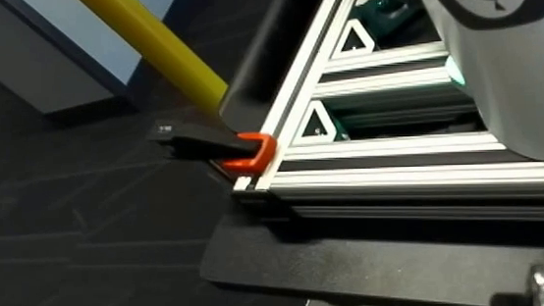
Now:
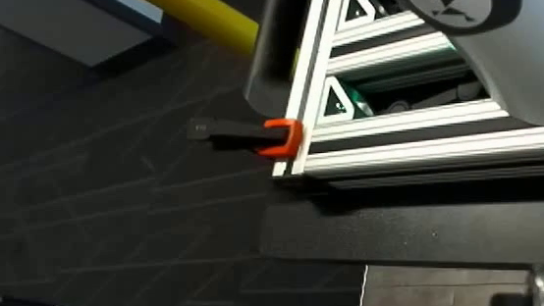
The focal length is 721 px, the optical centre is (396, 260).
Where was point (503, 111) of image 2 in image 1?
[499, 143]
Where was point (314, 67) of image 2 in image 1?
[300, 89]
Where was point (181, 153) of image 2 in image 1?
[117, 213]
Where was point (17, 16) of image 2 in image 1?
out of view
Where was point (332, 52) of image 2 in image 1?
[322, 78]
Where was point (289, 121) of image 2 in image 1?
[263, 135]
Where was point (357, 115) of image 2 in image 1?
[338, 139]
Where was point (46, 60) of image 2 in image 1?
out of view
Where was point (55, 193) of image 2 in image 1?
out of view
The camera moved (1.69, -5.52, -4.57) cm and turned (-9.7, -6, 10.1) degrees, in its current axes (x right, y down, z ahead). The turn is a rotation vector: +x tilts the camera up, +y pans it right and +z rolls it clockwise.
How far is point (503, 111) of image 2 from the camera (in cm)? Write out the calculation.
In image 1: (499, 143)
Lens distortion: small
Without the rotation = (499, 143) rotated by (9.7, 6, -10.1) degrees = (549, -15)
Shift in y = -15 − 111 = -126 px
Pixels from centre = -15 − 260 = -275 px
Depth = (focal length × move down − pixels from centre × move ahead) ÷ shift = (721 × (-5.52) − (-275) × (-4.57)) ÷ (-126) = (-3979.92 − 1256.75) ÷ (-126) = -5236.67 ÷ (-126) = 41.6 cm
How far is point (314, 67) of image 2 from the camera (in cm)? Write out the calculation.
In image 1: (300, 89)
Lens distortion: small
Without the rotation = (300, 89) rotated by (9.7, 6, -10.1) degrees = (332, -29)
Shift in y = -29 − 67 = -96 px
Pixels from centre = -29 − 260 = -289 px
Depth = (focal length × move down − pixels from centre × move ahead) ÷ shift = (721 × (-5.52) − (-289) × (-4.57)) ÷ (-96) = (-3979.92 − 1320.73) ÷ (-96) = -5300.65 ÷ (-96) = 55.2 cm
